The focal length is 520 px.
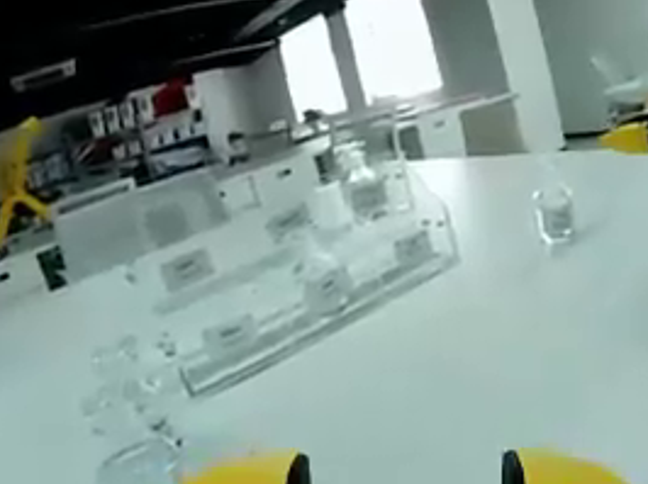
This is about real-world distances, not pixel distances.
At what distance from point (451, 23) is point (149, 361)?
476.1cm

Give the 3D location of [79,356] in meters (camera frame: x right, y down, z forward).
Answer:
(-0.331, 0.155, 0.623)

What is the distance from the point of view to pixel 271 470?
103 millimetres

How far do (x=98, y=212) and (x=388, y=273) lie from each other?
0.919 meters

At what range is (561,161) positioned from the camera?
0.909m

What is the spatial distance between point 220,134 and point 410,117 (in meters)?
2.880

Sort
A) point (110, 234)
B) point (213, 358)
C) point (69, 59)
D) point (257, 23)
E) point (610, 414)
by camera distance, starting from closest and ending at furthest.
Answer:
point (610, 414)
point (213, 358)
point (110, 234)
point (69, 59)
point (257, 23)

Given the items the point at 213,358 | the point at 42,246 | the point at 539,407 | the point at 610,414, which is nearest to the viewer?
the point at 610,414

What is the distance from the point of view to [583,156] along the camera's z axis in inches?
35.47

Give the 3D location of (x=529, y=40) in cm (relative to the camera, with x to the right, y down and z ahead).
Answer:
(191.0, -191.0, 430.0)

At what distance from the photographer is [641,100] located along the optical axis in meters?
2.045

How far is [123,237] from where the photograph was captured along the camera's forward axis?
1.224 meters

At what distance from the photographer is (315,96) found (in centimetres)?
566.2

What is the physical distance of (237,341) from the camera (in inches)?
18.02

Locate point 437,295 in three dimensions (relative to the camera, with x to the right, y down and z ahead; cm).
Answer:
(11.3, 5.5, 50.6)

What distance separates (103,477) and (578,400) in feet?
0.869

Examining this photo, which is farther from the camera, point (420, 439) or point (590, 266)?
point (590, 266)

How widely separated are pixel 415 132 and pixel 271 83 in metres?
2.968

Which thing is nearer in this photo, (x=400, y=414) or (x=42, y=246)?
(x=400, y=414)

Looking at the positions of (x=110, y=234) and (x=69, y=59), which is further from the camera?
(x=69, y=59)

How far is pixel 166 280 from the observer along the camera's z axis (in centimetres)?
47.5

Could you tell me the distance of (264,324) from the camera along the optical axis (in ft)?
1.549

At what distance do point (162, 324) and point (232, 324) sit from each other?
6.8 centimetres
